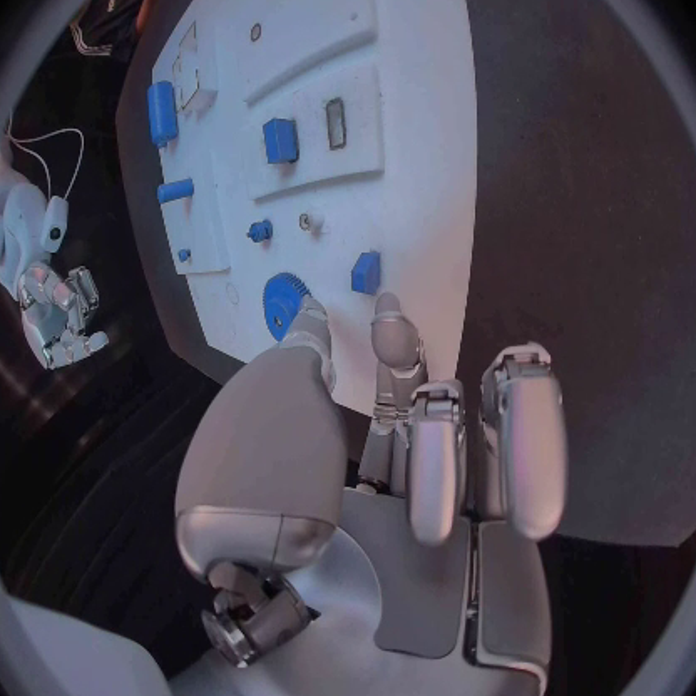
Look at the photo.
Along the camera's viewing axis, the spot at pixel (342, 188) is 0.14m out.
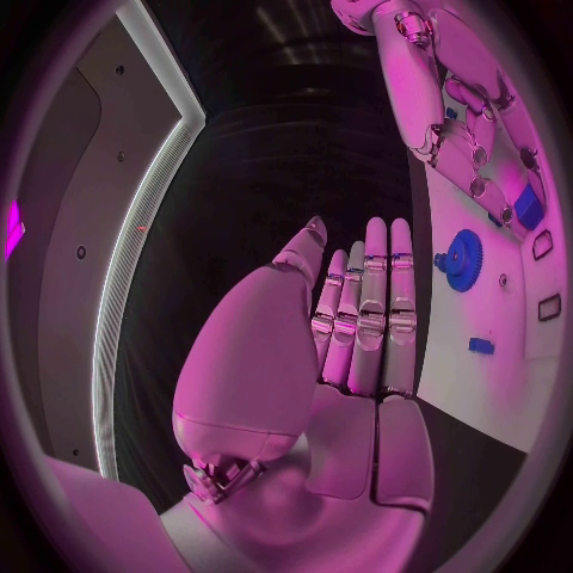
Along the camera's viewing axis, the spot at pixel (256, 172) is 0.77m out.
